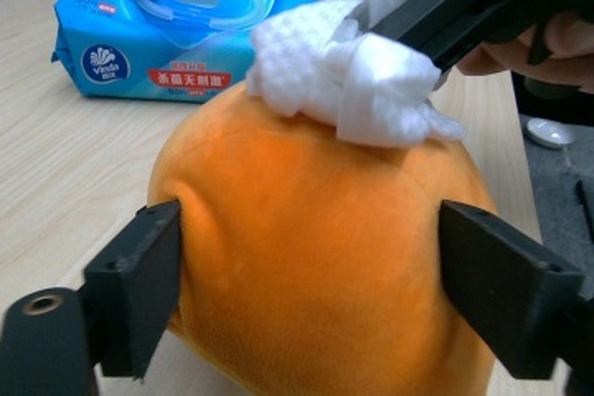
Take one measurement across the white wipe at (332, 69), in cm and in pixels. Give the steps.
True span: about 4.1 cm
Edges: (256, 59), (435, 83)
Span in the image = sqrt((435 - 256)^2 + (83 - 59)^2) = 181 px
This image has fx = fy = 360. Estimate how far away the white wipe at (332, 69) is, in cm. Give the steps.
Distance = focal length * true span / span in the image = 360 * 4.1 / 181 = 8.2 cm
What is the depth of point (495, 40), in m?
0.095
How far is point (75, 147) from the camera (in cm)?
24.0
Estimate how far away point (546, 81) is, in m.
0.156
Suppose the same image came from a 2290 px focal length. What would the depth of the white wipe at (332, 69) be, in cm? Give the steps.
Distance = focal length * true span / span in the image = 2290 * 4.1 / 181 = 51.9 cm
